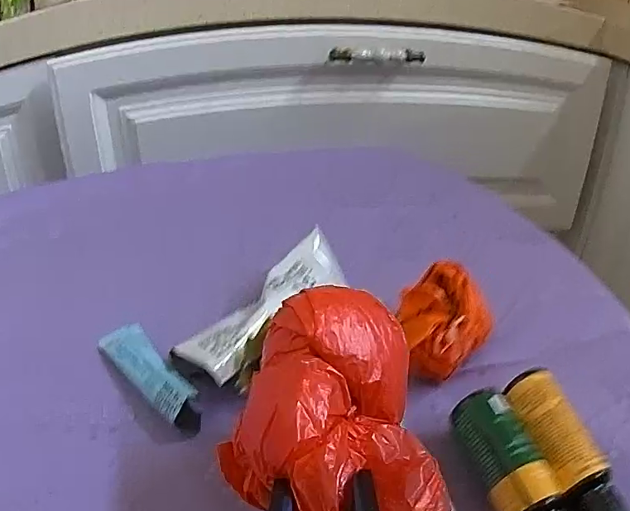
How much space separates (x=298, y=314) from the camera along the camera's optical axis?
13.7 centimetres

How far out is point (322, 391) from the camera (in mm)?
121

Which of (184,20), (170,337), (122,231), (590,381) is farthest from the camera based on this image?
(184,20)

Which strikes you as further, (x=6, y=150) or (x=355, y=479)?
(x=6, y=150)

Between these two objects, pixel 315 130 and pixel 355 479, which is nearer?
pixel 355 479

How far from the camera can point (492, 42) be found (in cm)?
62.3

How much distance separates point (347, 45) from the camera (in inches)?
23.35

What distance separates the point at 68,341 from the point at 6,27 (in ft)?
1.66

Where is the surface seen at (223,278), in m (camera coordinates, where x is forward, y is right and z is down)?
(0.283, -0.051, 0.012)

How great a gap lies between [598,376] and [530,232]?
0.15m

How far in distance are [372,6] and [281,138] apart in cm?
21.3

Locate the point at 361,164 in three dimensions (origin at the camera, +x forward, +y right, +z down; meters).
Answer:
(0.433, 0.039, -0.079)

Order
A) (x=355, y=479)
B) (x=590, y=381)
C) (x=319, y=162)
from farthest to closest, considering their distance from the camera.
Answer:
(x=319, y=162), (x=590, y=381), (x=355, y=479)

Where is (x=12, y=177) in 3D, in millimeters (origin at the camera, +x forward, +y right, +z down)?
(605, -410, -128)

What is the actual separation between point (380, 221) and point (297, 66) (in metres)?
0.34

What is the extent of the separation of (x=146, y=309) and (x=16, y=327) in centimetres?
7.9

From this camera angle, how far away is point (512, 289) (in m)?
0.27

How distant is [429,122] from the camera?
66.8 centimetres

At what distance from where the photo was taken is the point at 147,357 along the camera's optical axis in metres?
0.21

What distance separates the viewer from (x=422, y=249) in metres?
0.31

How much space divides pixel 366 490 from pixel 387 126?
24.08 inches

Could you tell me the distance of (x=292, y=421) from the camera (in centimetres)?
11.4
